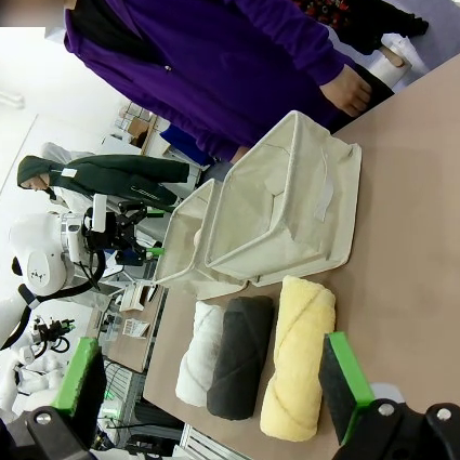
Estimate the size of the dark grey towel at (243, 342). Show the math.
True size ≈ 20.9 cm
Opposite edges: (227, 417), (253, 298)
Size in the image = √((253 - 227)² + (417 - 298)²) = 122 px
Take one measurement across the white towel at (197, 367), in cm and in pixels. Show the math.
True size ≈ 20.7 cm
Opposite edges: (189, 403), (211, 305)
Size in the image = √((211 - 189)² + (403 - 305)²) = 100 px
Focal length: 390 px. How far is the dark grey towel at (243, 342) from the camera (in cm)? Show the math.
Depth = focal length · true size / size in the image = 390 · 20.9 / 122 = 66.8 cm
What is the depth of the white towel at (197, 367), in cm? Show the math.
Depth = focal length · true size / size in the image = 390 · 20.7 / 100 = 80.7 cm
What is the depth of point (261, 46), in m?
0.667
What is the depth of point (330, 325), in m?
0.515
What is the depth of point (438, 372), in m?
0.353
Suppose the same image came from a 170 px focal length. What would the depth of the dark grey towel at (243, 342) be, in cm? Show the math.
Depth = focal length · true size / size in the image = 170 · 20.9 / 122 = 29.1 cm
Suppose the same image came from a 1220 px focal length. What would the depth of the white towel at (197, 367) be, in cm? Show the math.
Depth = focal length · true size / size in the image = 1220 · 20.7 / 100 = 252.5 cm
